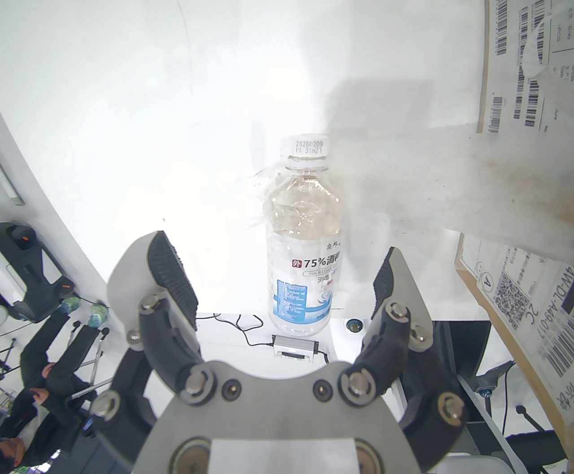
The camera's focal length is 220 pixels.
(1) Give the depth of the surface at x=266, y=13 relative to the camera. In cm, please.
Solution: The camera is 13.6 centimetres from the surface at x=266, y=13.
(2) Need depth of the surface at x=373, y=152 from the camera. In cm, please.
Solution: Somewhere near 16.9 centimetres.
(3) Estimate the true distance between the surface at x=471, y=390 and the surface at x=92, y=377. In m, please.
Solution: Straight line: 2.390 metres.
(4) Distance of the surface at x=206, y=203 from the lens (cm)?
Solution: About 22.5 centimetres.
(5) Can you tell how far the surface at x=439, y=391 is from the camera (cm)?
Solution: 6.4 centimetres from the camera.
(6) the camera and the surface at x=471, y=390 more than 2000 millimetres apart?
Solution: no
